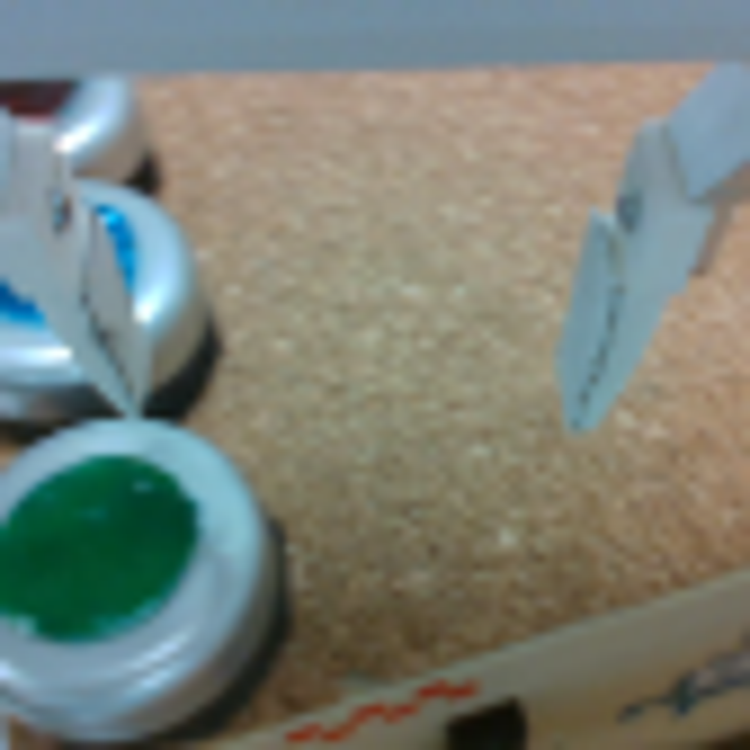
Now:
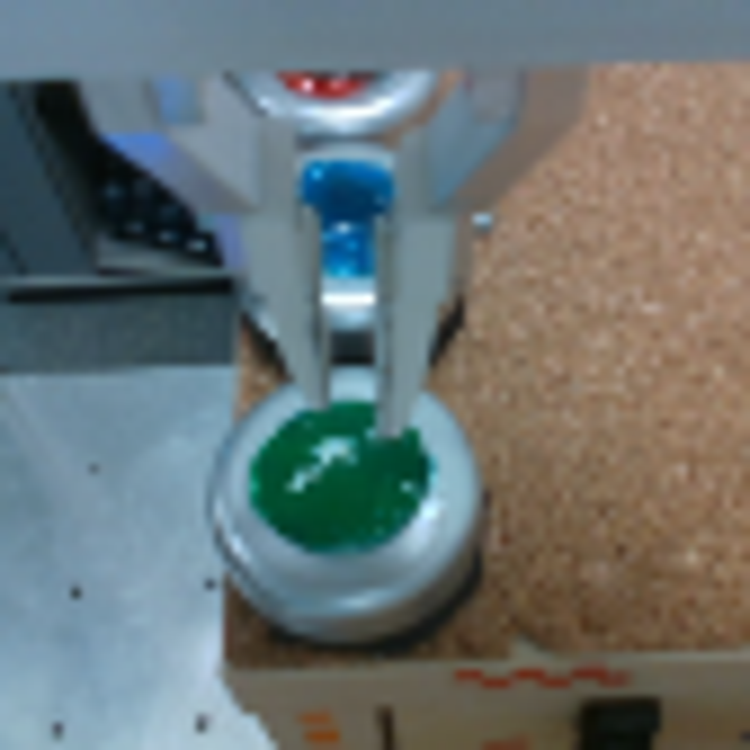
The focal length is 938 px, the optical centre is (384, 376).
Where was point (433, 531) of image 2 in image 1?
[216, 582]
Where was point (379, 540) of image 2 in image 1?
[154, 609]
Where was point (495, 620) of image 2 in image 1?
[316, 663]
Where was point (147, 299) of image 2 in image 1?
out of view
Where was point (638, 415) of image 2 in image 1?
[425, 404]
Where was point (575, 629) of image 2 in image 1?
[406, 650]
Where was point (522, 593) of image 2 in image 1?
[340, 626]
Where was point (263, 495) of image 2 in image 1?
[1, 594]
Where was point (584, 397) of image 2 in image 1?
[365, 399]
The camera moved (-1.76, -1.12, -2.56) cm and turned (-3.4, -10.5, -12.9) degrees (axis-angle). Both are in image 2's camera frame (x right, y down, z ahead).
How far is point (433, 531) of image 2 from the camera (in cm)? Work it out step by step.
In image 1: (216, 582)
Lens distortion: small
With the camera's turn undone = (216, 582) rotated by (3.4, 10.5, 12.9) degrees = (355, 499)
Parallax in x = 355 - 433 = -78 px
Pixels from centre = 355 - 384 = -29 px
Depth = (focal length * move right - pixels from centre * move ahead) / parallax = (938 * (-1.76) - (-29) * (-2.56)) / (-78) = (-1650.88 - 74.24) / (-78) = -1725.12 / (-78) = 22.1 cm
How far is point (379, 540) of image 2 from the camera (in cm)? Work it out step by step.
In image 1: (154, 609)
Lens distortion: small
With the camera's turn undone = (154, 609) rotated by (3.4, 10.5, 12.9) degrees = (293, 509)
Parallax in x = 293 - 379 = -86 px
Pixels from centre = 293 - 384 = -91 px
Depth = (focal length * move right - pixels from centre * move ahead) / parallax = (938 * (-1.76) - (-91) * (-2.56)) / (-86) = (-1650.88 - 232.96) / (-86) = -1883.84 / (-86) = 21.9 cm
